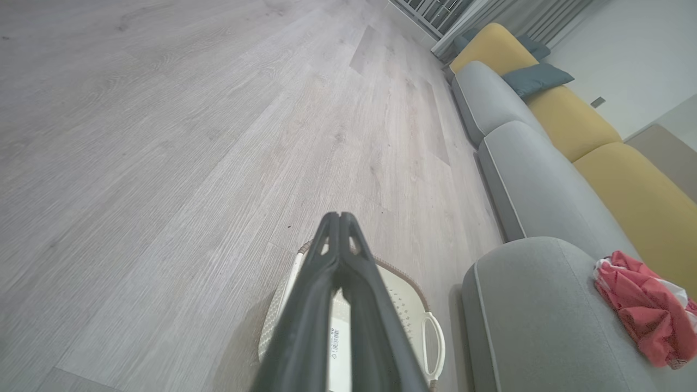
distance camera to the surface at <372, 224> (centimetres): 82.3
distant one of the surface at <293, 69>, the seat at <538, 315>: surface at <293, 69>
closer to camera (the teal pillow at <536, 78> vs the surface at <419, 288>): surface at <419, 288>
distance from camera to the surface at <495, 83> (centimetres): 217.3
